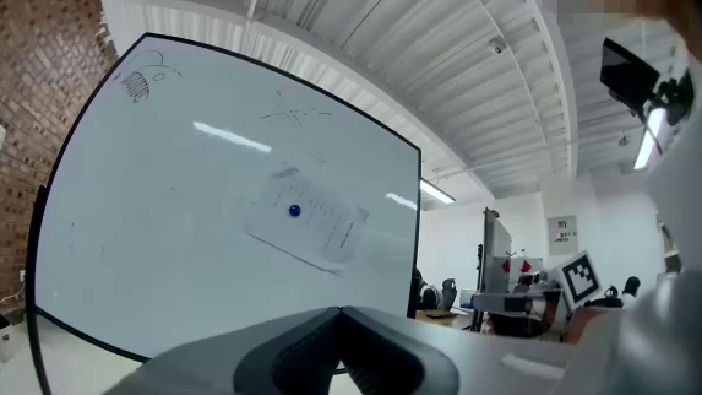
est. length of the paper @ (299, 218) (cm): 30.9
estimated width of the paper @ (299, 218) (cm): 20.0
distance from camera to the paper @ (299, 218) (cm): 48.4
